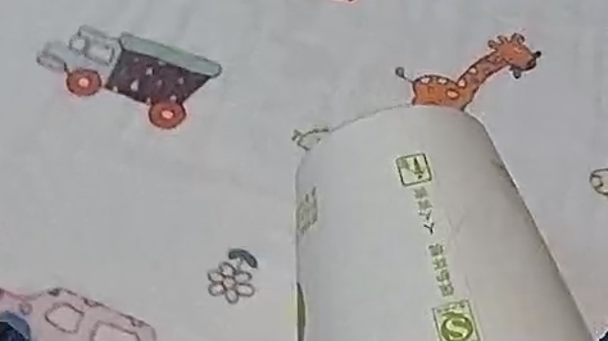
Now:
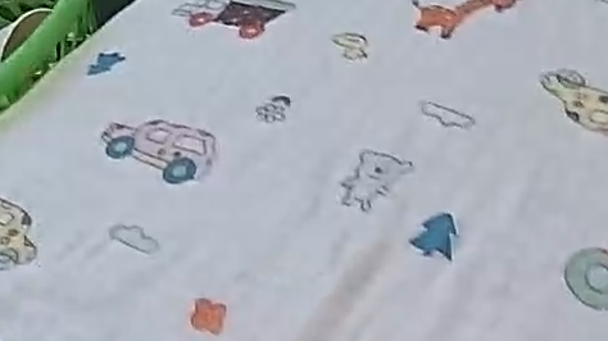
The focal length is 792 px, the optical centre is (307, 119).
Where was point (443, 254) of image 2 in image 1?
out of view
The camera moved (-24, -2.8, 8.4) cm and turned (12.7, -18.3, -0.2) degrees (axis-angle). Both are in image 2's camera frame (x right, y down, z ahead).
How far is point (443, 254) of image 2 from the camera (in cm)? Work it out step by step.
Match in image 1: out of view, so can't triangulate
Depth by eye ≈ 25.1 cm
